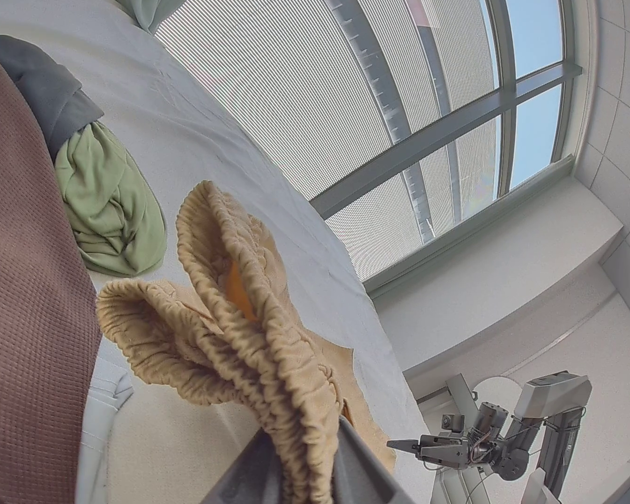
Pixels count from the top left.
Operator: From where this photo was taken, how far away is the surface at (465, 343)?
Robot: 74.2 inches
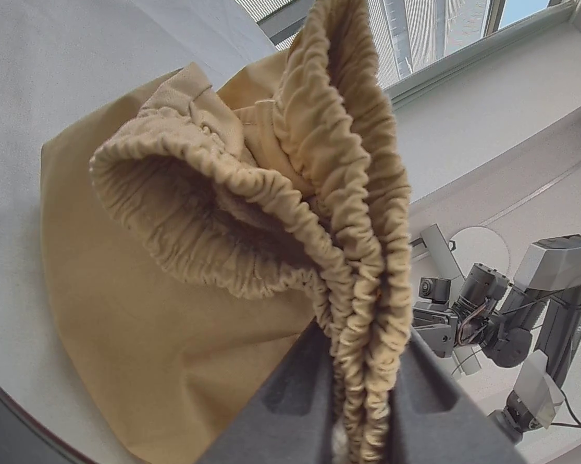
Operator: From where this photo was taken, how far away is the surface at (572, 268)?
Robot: 10.0 inches
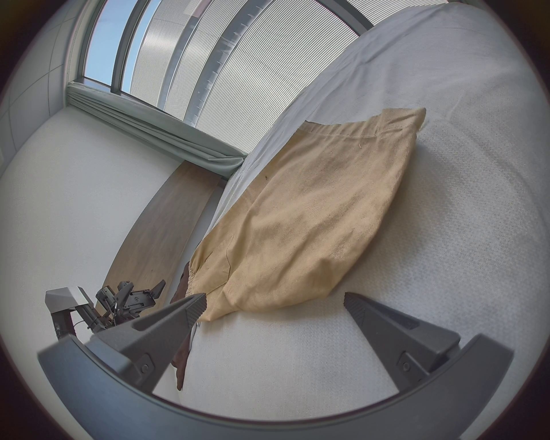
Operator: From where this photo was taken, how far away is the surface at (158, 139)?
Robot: 38.1 inches
